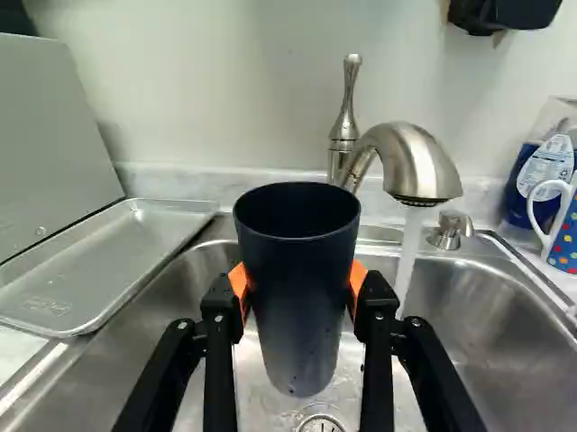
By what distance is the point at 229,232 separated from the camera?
424 mm

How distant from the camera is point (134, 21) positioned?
1.232 ft

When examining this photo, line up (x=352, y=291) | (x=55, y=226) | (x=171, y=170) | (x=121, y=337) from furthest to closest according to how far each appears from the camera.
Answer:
(x=171, y=170)
(x=55, y=226)
(x=121, y=337)
(x=352, y=291)

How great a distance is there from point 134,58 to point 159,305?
46.6 cm

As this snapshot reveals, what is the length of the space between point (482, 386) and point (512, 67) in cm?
51.3

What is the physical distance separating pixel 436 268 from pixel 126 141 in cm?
69.4

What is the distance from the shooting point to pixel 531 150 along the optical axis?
348 mm

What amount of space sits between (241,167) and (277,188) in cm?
35.8

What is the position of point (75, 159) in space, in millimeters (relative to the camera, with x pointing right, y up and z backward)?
(-404, 121, -383)

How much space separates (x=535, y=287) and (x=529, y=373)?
11.2 cm

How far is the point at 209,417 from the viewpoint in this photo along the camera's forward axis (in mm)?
80

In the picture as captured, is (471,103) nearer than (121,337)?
No

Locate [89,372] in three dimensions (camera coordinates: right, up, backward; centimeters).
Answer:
(-22.5, -15.9, -22.6)

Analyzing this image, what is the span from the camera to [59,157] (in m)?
0.358

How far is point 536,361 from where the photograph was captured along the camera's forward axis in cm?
25.6

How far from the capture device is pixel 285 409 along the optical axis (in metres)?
0.353

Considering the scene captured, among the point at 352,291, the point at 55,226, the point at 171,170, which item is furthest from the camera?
the point at 171,170

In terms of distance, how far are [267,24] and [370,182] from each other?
330 mm

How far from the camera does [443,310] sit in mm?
369

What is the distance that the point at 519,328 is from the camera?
0.286m

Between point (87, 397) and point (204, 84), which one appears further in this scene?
point (204, 84)

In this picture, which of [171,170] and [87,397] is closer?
[87,397]

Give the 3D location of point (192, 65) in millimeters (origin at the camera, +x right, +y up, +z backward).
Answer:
(-197, 303, -401)
